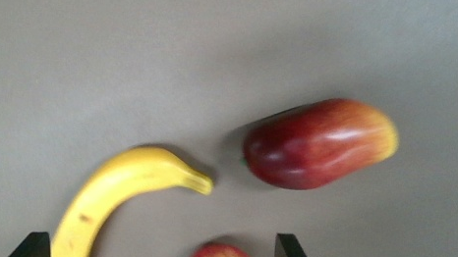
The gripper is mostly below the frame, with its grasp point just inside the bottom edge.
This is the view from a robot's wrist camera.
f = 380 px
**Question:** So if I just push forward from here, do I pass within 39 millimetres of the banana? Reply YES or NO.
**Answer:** YES.

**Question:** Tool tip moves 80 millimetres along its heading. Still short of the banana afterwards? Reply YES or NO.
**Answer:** YES.

